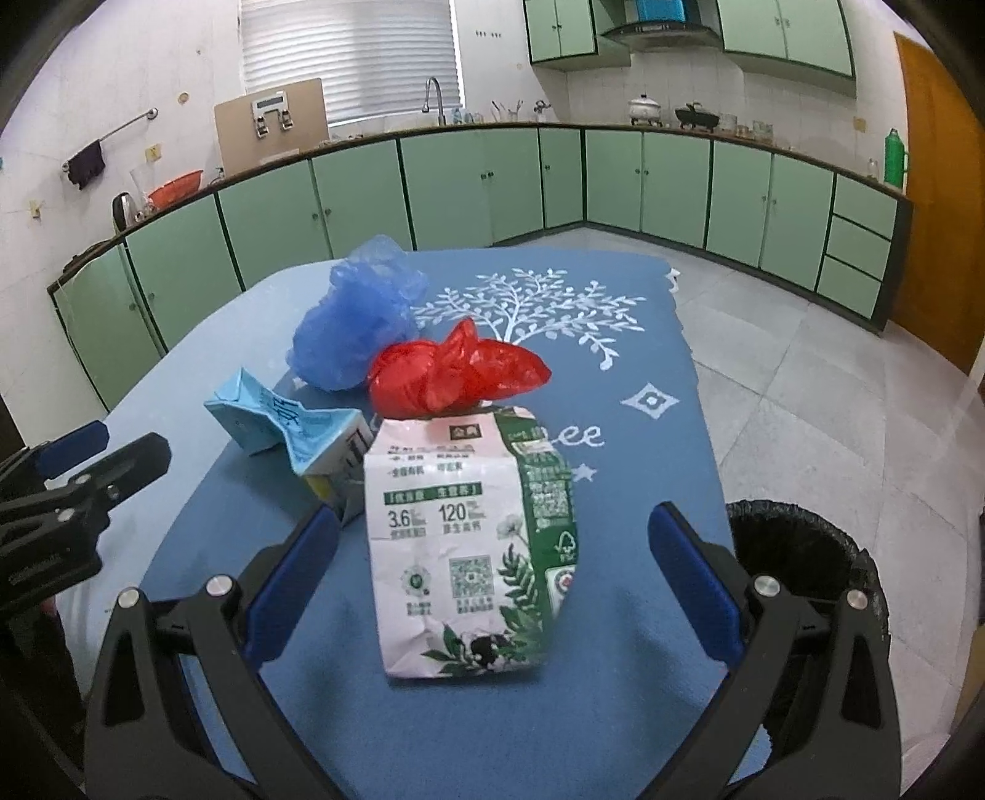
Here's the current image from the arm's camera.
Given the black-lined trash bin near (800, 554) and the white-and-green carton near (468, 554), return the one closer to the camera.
the white-and-green carton
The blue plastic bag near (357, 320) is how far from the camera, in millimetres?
192 millimetres
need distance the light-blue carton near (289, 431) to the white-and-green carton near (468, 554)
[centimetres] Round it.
9 centimetres
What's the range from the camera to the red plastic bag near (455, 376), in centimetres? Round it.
16 centimetres
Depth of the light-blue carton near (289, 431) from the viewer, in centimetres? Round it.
14 centimetres
